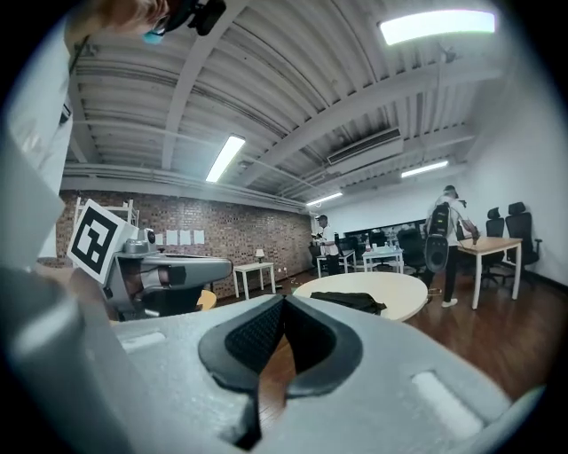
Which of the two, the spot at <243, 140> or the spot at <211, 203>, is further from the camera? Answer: the spot at <211, 203>
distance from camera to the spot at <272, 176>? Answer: 10.6 ft
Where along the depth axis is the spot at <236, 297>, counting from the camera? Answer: 9.3 ft
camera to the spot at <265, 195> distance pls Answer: 11.3 ft
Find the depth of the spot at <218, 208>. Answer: 9.8 ft
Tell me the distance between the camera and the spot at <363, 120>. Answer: 5.5 ft
